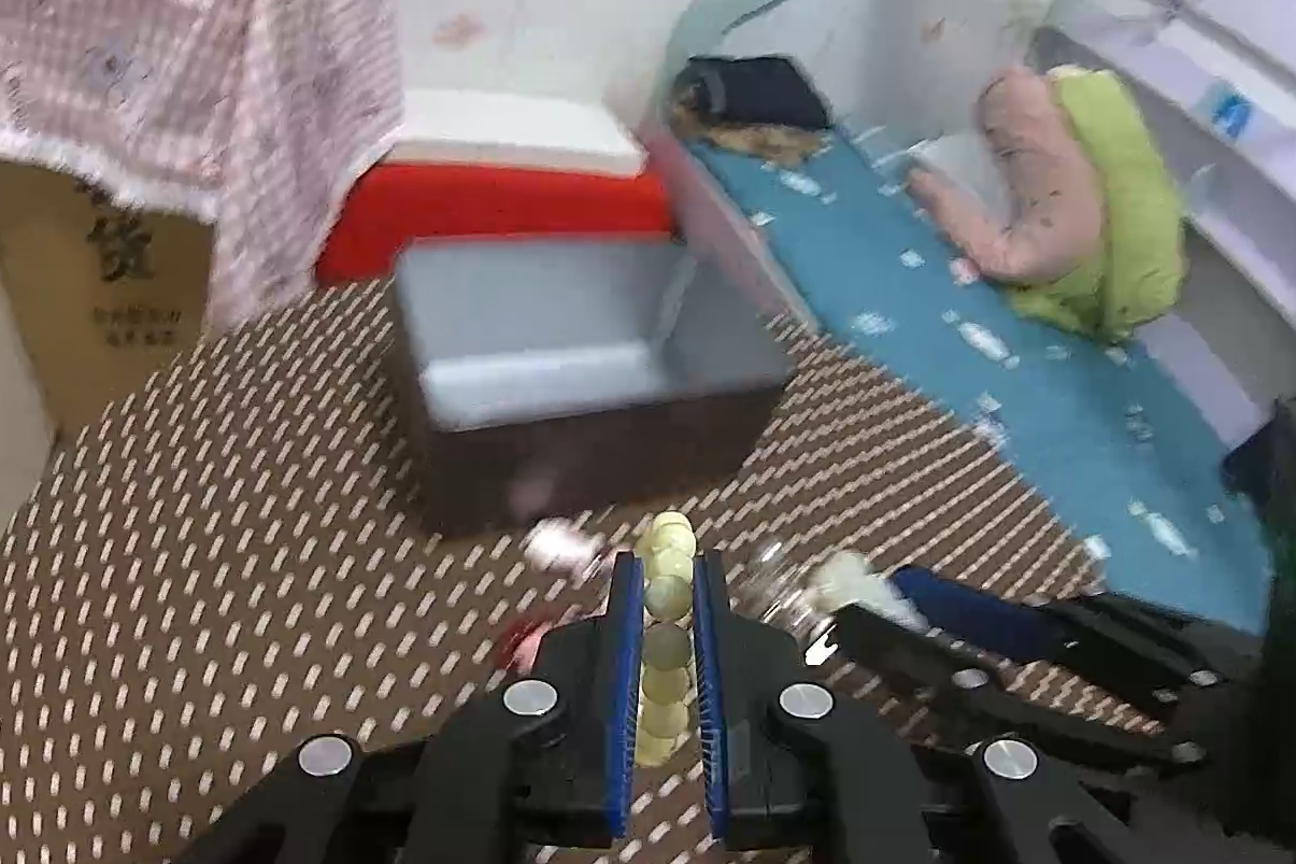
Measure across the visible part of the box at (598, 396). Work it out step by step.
Real size ~ 11.3 cm
Opposite edges: (570, 240), (617, 503)
Size in the image = sqrt((617 - 570)**2 + (503 - 240)**2) = 267 px
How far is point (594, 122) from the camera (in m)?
1.398
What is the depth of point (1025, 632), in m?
0.173
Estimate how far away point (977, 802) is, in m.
0.062
